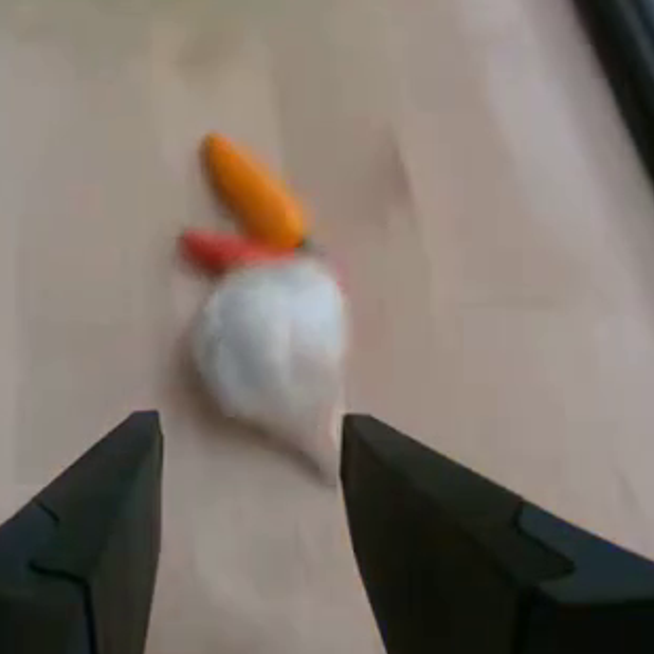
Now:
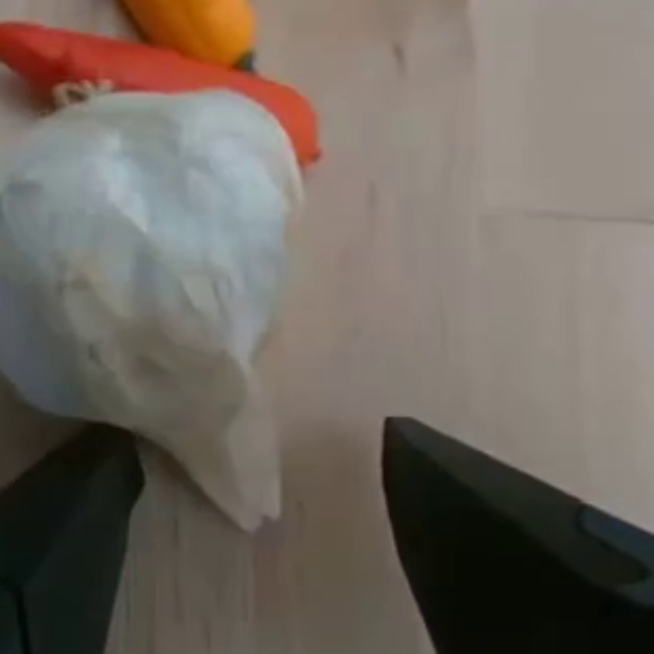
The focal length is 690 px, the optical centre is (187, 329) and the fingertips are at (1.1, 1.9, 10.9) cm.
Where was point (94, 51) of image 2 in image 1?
[235, 243]
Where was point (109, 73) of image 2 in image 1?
[244, 254]
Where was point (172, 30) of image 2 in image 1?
[269, 227]
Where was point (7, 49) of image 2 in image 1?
[196, 241]
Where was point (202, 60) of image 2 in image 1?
[284, 237]
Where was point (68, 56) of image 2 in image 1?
[224, 247]
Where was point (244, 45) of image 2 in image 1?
[304, 232]
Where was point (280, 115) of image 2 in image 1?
[330, 270]
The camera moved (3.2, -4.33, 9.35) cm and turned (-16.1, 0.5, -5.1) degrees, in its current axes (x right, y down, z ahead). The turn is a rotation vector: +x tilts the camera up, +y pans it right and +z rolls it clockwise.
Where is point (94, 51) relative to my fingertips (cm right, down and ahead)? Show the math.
Same point in image 1: (235, 243)
Lens distortion: small
Without the rotation = (235, 243) rotated by (16.1, -0.5, 5.1) degrees = (250, 39)
Disparity in x = 250 - 94 = 156 px
Pixels from centre = 250 - 187 = 63 px
Depth = (focal length * move right - pixels from centre * move ahead) / disparity = (690 * 3.2 - 63 * 9.35) / 156 = (2208 - 589.05) / 156 = 1618.95 / 156 = 10.4 cm
Right of the camera = (x - centre x) * depth / focal length = (94 - 187) * 10.4 / 690 = -1.4 cm
Down from the camera = (y - centre y) * depth / focal length = (51 - 329) * 10.4 / 690 = -4.2 cm
Offset = (right, down, depth) - fingertips = (-1.4, -4.2, 10.4) - (1.1, 1.9, 10.9) = (-2.5, -6.1, -0.5) cm
Would the fingertips close on that exact spot? no
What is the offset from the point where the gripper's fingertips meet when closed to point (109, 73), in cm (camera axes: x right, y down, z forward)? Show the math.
Same point in image 1: (244, 254)
Lens distortion: small
Without the rotation = (244, 254) rotated by (16.1, -0.5, 5.1) degrees = (258, 52)
Disparity in x = 258 - 109 = 149 px
Pixels from centre = 258 - 187 = 71 px
Depth = (focal length * move right - pixels from centre * move ahead) / disparity = (690 * 3.2 - 71 * 9.35) / 149 = (2208 - 663.85) / 149 = 1544.15 / 149 = 10.4 cm
Right of the camera = (x - centre x) * depth / focal length = (109 - 187) * 10.4 / 690 = -1.2 cm
Down from the camera = (y - centre y) * depth / focal length = (73 - 329) * 10.4 / 690 = -3.9 cm
Offset = (right, down, depth) - fingertips = (-1.2, -3.9, 10.4) - (1.1, 1.9, 10.9) = (-2.3, -5.8, -0.5) cm
Would the fingertips close on that exact spot? no
